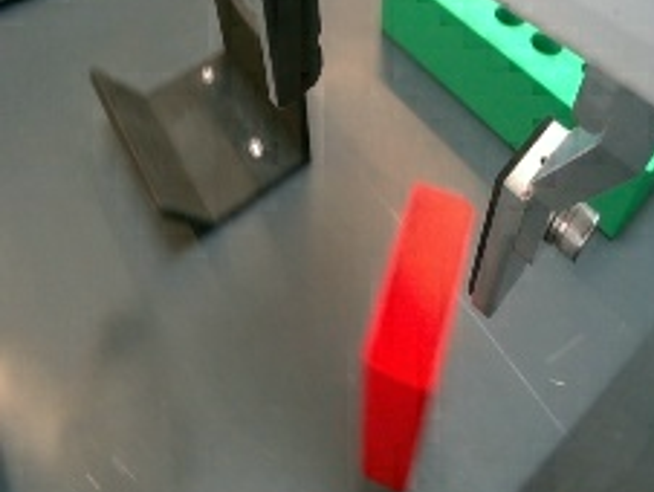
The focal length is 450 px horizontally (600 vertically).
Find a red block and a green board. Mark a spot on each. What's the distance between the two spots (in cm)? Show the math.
Red block: pixel (406, 340), depth ≈ 15.3 cm
Green board: pixel (513, 76), depth ≈ 30.4 cm
Gap in the image plane ≈ 14.3 cm
Depth gap = 30.4 − 15.3 = 15.1 cm
Distance = √(gap in the image plane² + depth gap²) = √(14.3² + 15.1²) = 20.8 cm
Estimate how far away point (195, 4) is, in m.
0.41
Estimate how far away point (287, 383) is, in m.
0.25
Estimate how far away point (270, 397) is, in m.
0.25
